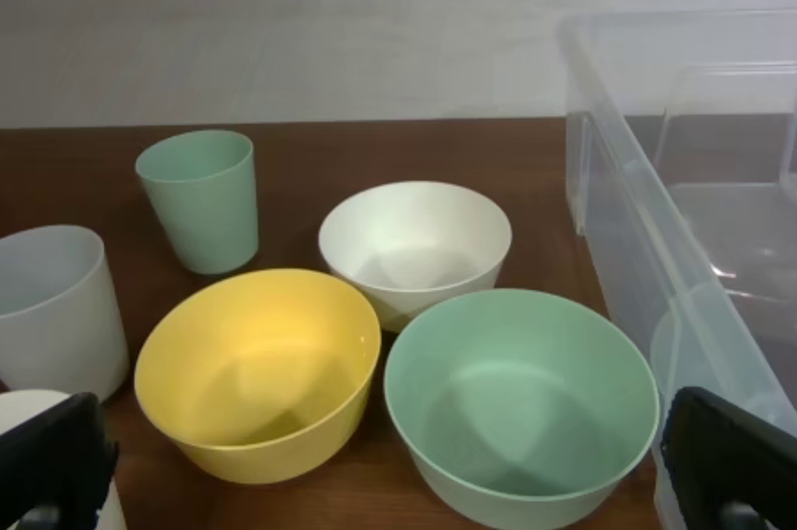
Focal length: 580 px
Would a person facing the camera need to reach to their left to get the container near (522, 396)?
yes
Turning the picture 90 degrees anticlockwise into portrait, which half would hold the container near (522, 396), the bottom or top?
top
